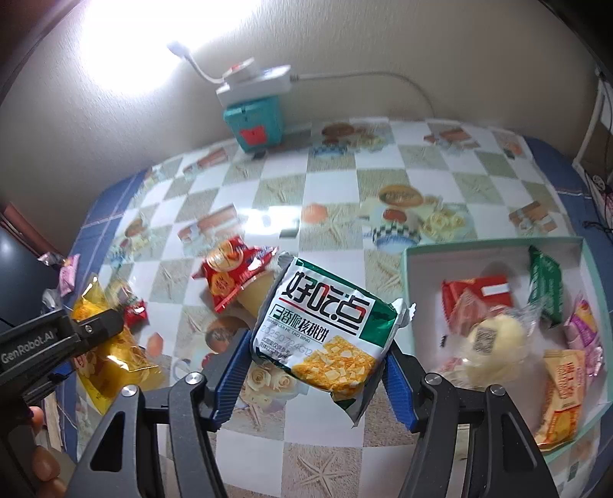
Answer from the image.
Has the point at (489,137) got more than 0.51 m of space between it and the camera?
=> no
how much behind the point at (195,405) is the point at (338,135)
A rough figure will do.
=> Looks like 0.27 m.
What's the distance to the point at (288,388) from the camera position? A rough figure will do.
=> The camera is 0.18 m from the point at (288,388).
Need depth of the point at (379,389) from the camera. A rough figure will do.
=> Estimated at 0.17 m.
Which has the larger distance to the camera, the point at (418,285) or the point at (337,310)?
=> The point at (418,285).
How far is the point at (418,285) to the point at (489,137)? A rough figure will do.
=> roughly 0.34 m
